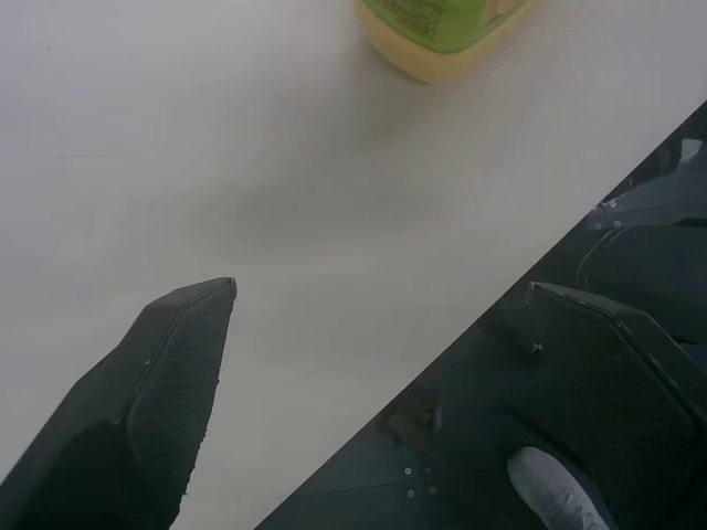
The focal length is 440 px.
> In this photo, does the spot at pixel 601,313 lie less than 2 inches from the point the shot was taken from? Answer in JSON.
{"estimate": false}
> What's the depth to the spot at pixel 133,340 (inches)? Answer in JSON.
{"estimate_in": 2.7}
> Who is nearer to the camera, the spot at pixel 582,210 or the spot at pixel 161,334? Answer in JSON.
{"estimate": "spot at pixel 161,334"}
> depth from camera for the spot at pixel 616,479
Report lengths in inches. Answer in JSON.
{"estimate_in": 2.7}
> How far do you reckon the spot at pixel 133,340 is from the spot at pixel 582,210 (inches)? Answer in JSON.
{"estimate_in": 8.5}
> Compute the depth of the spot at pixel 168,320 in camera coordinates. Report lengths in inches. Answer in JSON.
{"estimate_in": 2.8}
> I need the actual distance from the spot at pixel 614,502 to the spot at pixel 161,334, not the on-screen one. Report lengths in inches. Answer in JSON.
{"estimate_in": 3.1}
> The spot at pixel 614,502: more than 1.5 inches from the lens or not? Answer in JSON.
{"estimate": true}
